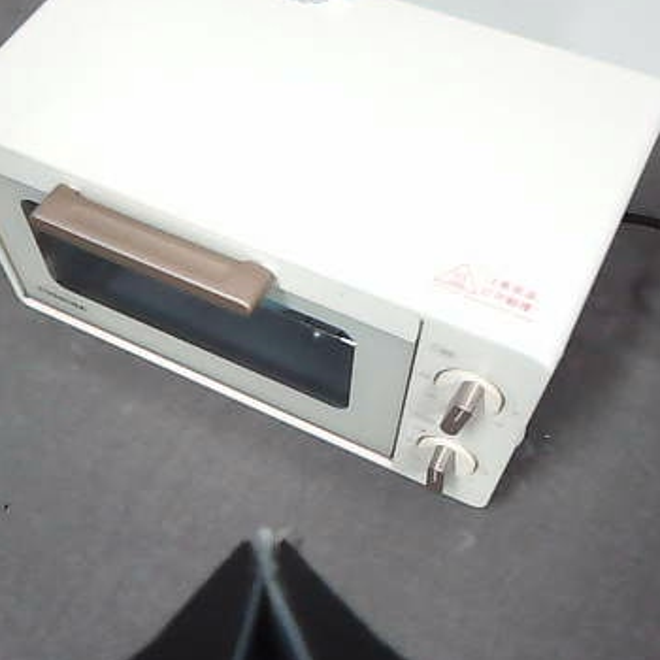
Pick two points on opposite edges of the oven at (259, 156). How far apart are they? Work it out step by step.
Real size ~ 35.4 cm
Edge pixels: (5, 41), (582, 302)
Size in the image = sqrt((582 - 5)**2 + (302 - 41)**2) = 633 px
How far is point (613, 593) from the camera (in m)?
0.537
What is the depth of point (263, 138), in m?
0.454
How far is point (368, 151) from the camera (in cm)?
44.8
